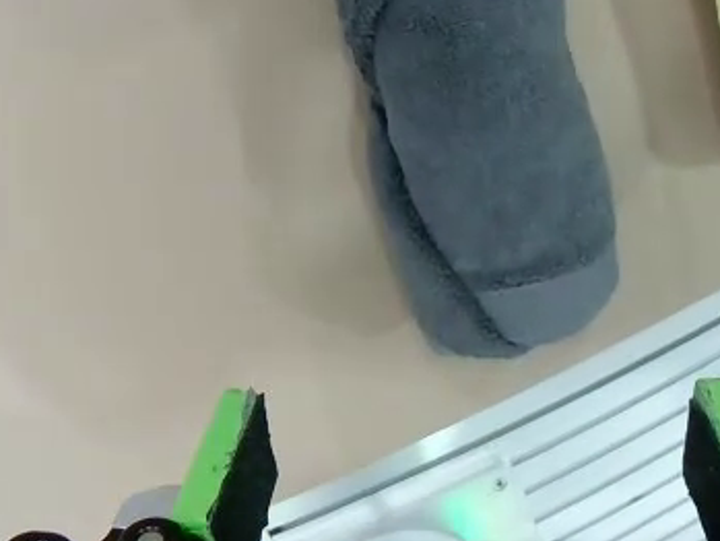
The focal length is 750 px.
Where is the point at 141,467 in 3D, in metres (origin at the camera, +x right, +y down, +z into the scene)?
(-0.102, 0.091, 0.329)

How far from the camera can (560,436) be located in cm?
54.2

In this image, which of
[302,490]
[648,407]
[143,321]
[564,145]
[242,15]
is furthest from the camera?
[648,407]

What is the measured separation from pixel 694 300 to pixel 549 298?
0.146 metres

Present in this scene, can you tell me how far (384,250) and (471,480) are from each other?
0.276 metres

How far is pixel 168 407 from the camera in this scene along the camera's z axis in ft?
1.062

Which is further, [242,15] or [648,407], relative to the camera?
[648,407]

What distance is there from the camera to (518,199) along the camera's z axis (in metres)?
0.246

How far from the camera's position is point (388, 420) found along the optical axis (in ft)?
1.126

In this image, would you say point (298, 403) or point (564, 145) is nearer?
point (564, 145)

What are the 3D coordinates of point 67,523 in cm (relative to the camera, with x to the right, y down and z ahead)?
(-14.4, 12.3, 33.2)

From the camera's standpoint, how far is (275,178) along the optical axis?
0.305 m

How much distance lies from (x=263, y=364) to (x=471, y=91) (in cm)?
15.5

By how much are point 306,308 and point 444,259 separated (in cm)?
8.0

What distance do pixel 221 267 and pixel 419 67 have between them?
0.411 feet

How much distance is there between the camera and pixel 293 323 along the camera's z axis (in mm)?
323

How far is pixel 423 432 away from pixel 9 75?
241 mm

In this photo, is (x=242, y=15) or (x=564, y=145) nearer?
(x=564, y=145)

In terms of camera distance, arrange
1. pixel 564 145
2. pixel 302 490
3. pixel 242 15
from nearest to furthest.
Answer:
pixel 564 145, pixel 242 15, pixel 302 490

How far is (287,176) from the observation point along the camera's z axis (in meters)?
0.305

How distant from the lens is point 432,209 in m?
0.259

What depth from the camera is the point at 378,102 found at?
28.0 centimetres

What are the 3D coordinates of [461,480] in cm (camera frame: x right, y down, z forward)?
(7.1, 15.4, 53.0)
